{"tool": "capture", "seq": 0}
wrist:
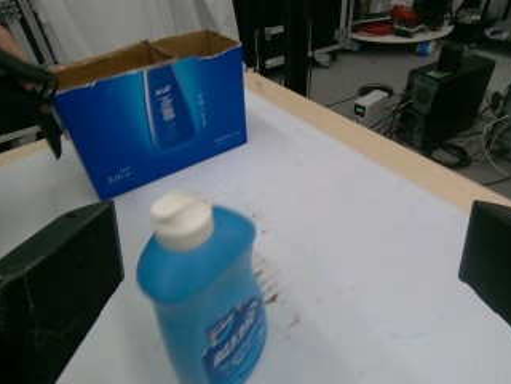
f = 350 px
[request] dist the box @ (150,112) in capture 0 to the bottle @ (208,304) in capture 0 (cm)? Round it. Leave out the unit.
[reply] 33
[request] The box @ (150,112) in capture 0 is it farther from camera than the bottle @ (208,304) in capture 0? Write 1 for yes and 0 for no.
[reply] 1
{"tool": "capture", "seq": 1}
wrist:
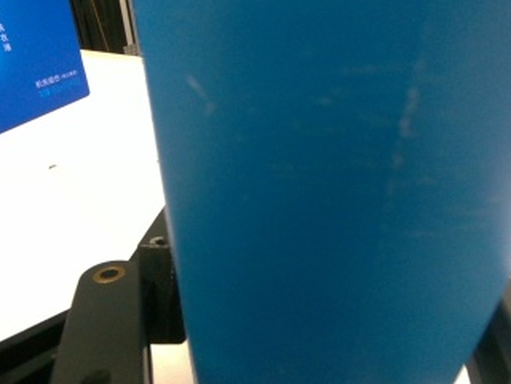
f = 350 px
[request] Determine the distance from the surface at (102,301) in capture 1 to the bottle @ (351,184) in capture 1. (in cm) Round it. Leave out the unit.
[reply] 5
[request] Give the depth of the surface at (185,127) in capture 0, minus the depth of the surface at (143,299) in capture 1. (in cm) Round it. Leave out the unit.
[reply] 43
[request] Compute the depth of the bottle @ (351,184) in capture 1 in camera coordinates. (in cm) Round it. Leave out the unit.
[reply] 4
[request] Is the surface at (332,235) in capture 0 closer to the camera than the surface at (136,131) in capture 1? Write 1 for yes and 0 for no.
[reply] 0
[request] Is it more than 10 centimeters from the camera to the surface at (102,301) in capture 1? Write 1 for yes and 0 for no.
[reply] 0
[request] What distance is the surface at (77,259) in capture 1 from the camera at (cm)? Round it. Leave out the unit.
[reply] 18
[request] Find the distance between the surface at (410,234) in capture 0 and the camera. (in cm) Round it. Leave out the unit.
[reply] 41
